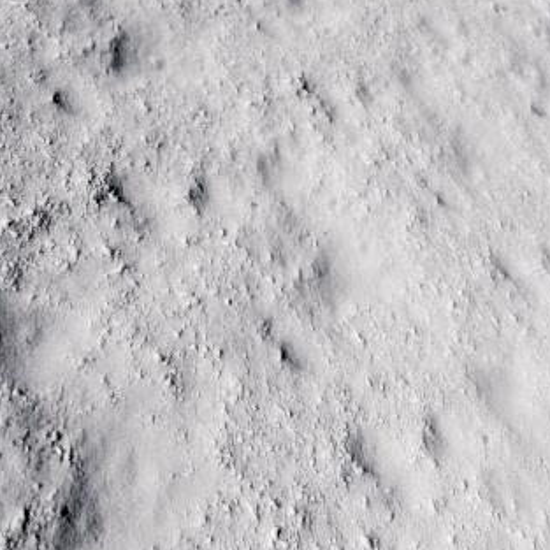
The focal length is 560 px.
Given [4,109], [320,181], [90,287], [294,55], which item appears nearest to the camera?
[90,287]

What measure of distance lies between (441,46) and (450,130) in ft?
8.11

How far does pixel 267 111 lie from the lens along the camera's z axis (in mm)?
8475

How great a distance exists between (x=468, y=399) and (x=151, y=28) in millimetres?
6793

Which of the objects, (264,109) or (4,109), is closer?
(4,109)

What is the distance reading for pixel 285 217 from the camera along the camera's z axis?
765 centimetres

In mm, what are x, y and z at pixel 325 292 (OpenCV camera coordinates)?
(645, 217, 7357)

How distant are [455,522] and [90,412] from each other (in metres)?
4.25

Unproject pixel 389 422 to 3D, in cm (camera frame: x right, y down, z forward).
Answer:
(134, 174, 680)

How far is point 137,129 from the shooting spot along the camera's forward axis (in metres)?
7.11

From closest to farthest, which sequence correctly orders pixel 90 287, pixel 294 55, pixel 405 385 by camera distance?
pixel 90 287, pixel 405 385, pixel 294 55

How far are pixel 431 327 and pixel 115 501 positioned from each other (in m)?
4.67

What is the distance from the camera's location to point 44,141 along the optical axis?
6351 millimetres

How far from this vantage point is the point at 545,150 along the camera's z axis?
1098 centimetres

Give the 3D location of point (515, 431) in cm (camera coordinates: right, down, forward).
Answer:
(309, 201, 748)

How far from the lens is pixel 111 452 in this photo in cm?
520

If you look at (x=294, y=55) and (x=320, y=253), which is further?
(x=294, y=55)

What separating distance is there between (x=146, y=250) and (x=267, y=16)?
17.9 ft

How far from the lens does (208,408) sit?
586 centimetres

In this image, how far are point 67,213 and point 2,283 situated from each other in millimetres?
1097

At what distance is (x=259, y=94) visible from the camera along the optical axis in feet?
28.1

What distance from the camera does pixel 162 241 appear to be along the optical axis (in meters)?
6.52

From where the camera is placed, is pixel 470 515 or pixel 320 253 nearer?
pixel 470 515
